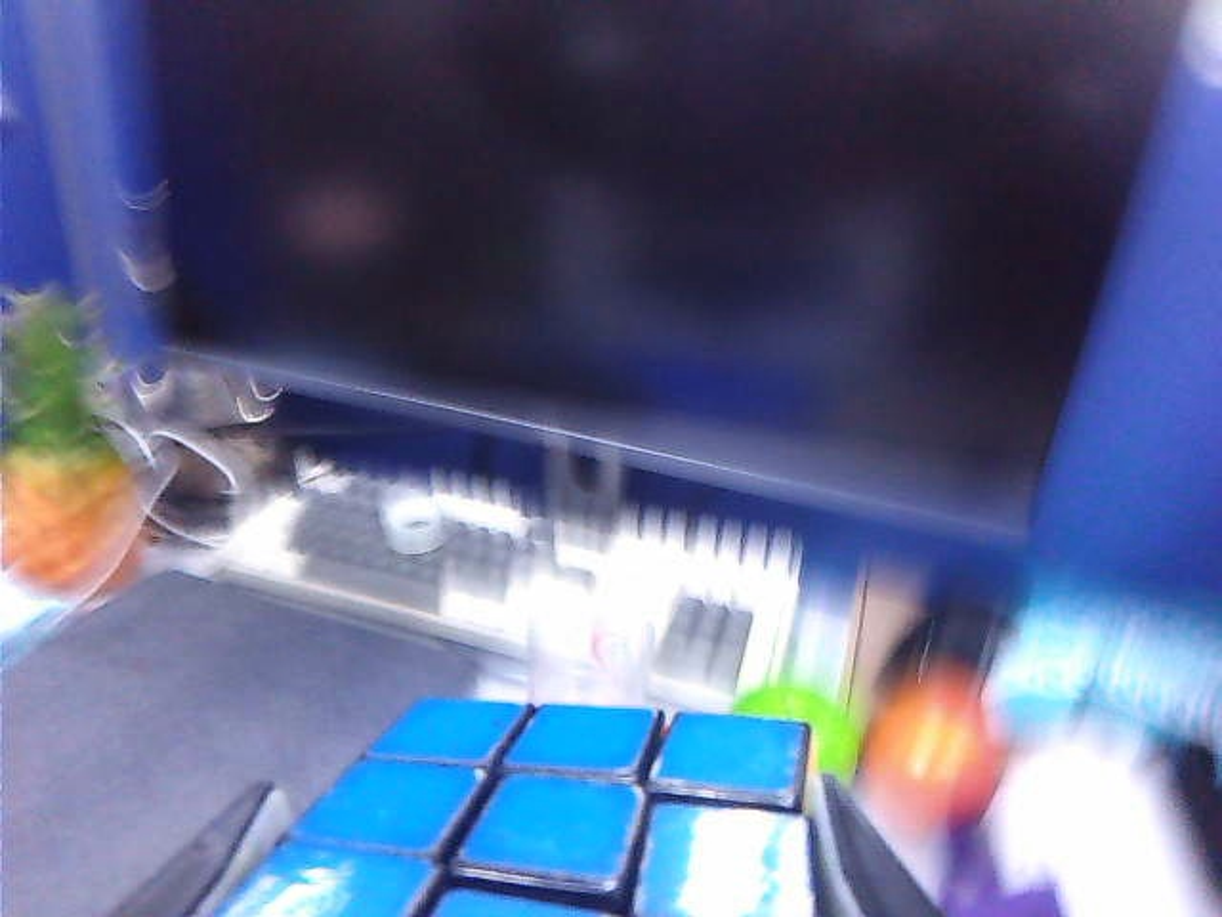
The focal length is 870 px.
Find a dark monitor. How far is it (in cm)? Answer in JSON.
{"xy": [783, 249], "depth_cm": 49.8}
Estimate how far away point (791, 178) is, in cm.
48.2
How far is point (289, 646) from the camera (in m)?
0.593
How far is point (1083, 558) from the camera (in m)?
0.652
